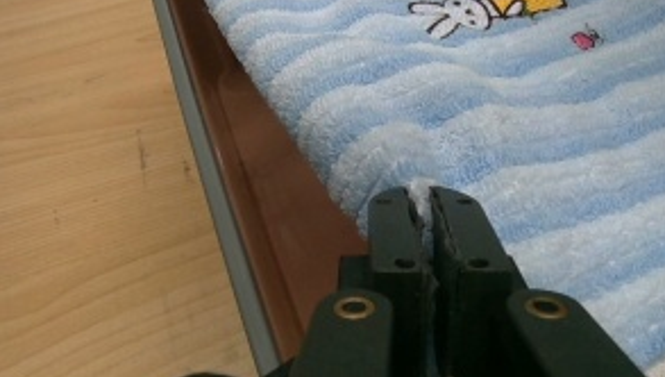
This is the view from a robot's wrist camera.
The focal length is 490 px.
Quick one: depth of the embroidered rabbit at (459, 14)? 17.1 cm
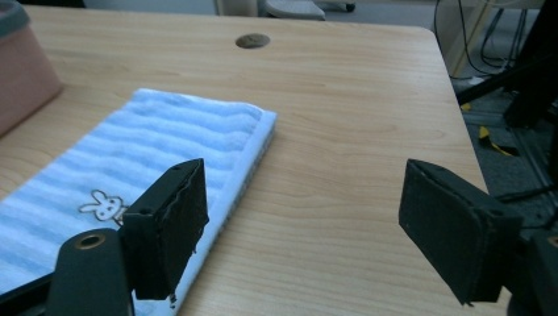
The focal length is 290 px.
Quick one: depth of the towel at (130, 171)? 21.6 cm
